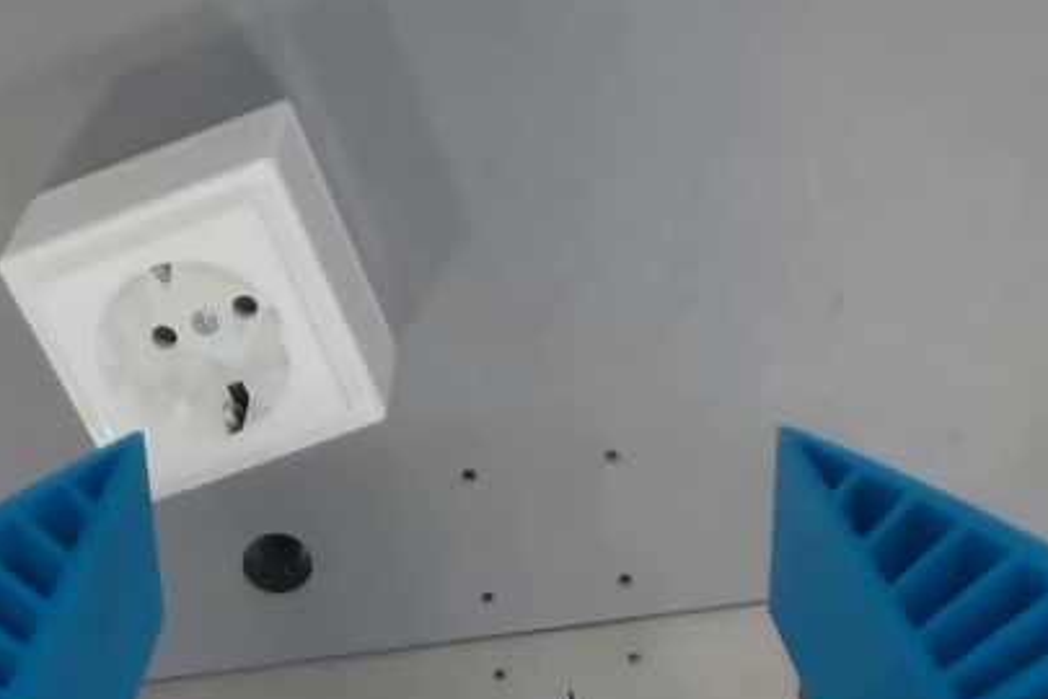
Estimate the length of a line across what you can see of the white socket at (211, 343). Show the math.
True span ~ 7.4 cm
Endpoints: (139, 155), (257, 462)
Span in pixels = sqrt((257 - 139)**2 + (462 - 155)**2) = 329 px
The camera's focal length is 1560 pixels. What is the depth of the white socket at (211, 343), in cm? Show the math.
Depth = focal length * true span / span in pixels = 1560 * 7.4 / 329 = 35.1 cm
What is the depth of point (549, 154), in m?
0.356
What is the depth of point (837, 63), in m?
0.349
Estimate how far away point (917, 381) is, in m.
0.384
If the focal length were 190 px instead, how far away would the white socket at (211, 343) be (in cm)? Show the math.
Depth = focal length * true span / span in pixels = 190 * 7.4 / 329 = 4.3 cm
